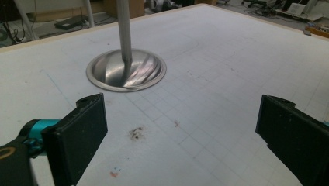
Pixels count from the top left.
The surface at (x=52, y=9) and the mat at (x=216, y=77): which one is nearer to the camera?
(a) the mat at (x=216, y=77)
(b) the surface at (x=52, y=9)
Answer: (a)
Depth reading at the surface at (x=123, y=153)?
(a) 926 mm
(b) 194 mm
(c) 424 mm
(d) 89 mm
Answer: (b)
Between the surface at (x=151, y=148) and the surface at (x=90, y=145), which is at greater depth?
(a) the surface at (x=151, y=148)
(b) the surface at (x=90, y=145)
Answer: (a)
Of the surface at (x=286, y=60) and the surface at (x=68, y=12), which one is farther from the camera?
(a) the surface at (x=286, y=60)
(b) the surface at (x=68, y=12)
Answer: (b)
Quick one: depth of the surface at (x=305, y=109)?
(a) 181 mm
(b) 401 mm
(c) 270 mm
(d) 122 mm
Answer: (c)
